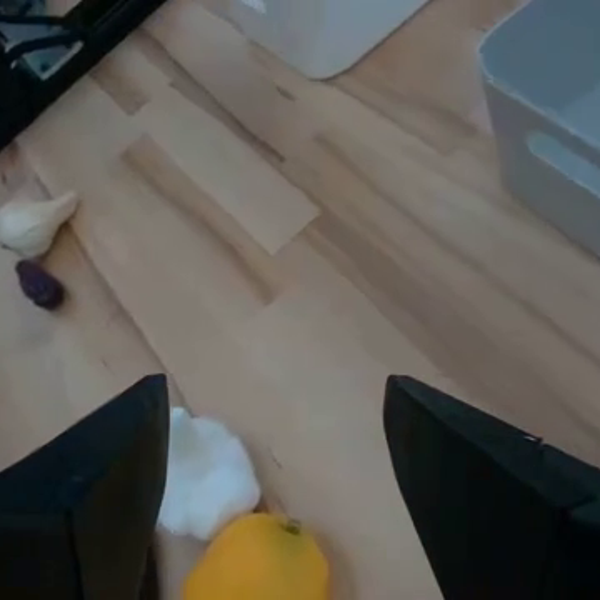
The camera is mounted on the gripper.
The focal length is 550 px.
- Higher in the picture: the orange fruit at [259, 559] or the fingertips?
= The fingertips.
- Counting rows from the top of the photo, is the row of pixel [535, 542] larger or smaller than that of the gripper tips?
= Larger.
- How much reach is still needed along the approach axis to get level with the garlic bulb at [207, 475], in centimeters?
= 10.8
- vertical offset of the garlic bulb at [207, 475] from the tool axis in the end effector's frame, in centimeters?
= down: 10.4
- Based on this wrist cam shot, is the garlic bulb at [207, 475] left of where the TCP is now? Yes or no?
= Yes.
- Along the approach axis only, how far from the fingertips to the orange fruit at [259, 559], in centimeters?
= 7.0
